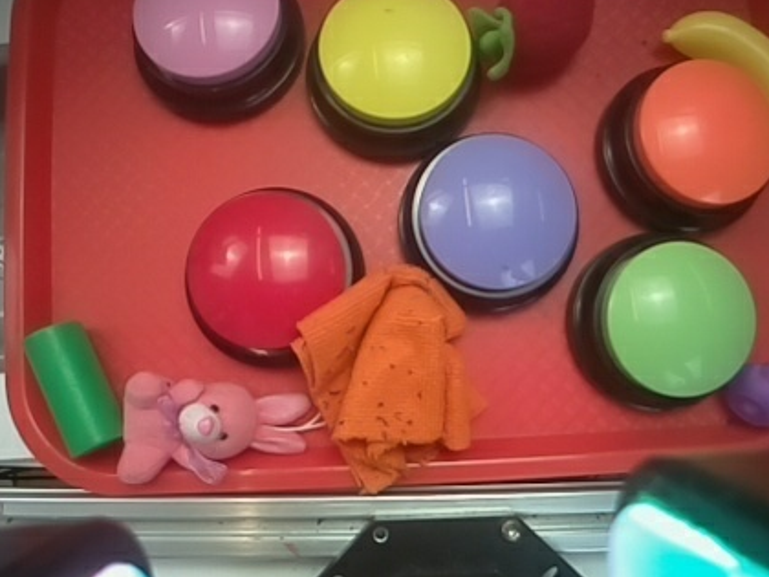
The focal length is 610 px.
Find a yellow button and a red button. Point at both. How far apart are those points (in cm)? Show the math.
Yellow button: pixel (390, 55), depth ≈ 27.4 cm
Red button: pixel (266, 264), depth ≈ 27.2 cm
Gap across the image ≈ 11.1 cm
Depth gap = 27.4 - 27.2 = 0.2 cm
Distance = sqrt(gap across the image^2 + depth gap^2) = sqrt(11.1^2 + 0.2^2) = 11.1 cm
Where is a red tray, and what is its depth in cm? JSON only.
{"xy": [83, 242], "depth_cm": 30.3}
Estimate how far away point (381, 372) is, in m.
0.263
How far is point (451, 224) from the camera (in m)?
0.276
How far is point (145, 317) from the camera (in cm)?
30.0
